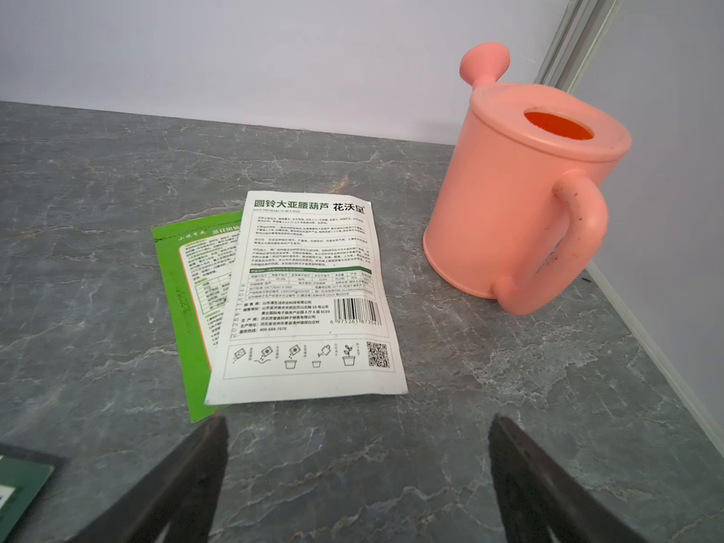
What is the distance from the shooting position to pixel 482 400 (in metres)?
0.19

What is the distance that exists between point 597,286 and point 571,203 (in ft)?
0.48

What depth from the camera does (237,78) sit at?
353mm

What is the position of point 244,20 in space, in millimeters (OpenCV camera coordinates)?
(-129, -255, 321)

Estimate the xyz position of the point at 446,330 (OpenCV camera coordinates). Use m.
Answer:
(0.059, 0.038, 0.217)

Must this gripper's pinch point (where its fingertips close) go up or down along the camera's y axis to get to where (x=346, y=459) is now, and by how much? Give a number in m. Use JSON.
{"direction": "down", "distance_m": 0.041}

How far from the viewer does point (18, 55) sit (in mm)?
324

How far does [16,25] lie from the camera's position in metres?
0.31

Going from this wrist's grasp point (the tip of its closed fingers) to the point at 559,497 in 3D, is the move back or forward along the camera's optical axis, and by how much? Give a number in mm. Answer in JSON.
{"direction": "back", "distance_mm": 30}

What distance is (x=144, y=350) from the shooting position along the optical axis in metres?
0.18

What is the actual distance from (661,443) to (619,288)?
15.1 centimetres

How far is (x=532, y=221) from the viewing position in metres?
0.19

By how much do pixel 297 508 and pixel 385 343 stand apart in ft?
0.31

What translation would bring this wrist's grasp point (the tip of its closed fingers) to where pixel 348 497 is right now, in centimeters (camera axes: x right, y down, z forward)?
(-0.5, 5.2, 5.1)

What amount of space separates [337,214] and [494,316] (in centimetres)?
15.0

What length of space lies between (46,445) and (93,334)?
58 millimetres

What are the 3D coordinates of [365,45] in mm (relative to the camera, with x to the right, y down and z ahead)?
(4, -245, 346)

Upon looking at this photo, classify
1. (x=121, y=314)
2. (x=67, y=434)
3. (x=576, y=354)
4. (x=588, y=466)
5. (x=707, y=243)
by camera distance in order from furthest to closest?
(x=707, y=243), (x=576, y=354), (x=121, y=314), (x=588, y=466), (x=67, y=434)

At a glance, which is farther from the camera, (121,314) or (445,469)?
(121,314)

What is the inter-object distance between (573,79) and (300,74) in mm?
334

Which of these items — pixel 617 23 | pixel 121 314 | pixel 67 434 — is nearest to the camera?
pixel 67 434

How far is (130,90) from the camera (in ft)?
1.15

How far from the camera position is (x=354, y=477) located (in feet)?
0.50

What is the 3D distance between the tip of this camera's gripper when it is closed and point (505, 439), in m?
0.04

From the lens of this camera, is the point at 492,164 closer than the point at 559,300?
Yes

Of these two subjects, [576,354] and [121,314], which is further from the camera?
[576,354]

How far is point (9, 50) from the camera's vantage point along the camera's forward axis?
1.050ft
